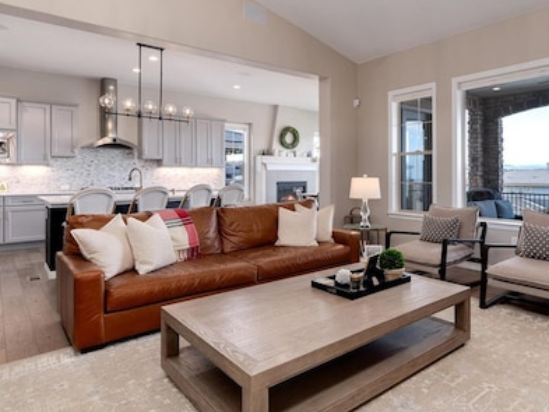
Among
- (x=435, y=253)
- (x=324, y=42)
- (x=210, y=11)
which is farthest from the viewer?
(x=324, y=42)

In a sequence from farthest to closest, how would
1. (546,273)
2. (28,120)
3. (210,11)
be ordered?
(28,120) > (210,11) > (546,273)

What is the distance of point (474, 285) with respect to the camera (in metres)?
3.91

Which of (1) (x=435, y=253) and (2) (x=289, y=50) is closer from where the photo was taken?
(1) (x=435, y=253)

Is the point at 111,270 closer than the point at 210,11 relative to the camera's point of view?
Yes

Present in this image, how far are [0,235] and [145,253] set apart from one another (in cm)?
490

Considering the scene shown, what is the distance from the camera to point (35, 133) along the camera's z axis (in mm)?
7297

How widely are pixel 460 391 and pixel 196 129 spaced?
24.4 ft

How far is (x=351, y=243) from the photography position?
170 inches

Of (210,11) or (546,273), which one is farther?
(210,11)

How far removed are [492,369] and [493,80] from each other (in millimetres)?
3425

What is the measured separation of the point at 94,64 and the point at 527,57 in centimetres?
645

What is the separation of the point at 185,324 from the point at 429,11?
14.0 feet

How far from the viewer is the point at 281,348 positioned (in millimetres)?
1862

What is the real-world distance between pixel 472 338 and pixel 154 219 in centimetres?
271

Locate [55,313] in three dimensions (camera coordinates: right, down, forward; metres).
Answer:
(-1.85, 0.92, 3.87)

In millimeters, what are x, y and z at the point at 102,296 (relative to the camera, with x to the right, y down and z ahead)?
(-1125, 602, 2953)

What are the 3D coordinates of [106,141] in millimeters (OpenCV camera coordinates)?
(-2809, -1141, 7311)

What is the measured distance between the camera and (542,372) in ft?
7.22

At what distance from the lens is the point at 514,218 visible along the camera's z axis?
4.77 m

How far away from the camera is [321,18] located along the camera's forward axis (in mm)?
5031

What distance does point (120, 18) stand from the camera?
4.19 metres

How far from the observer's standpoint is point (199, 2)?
15.2 feet
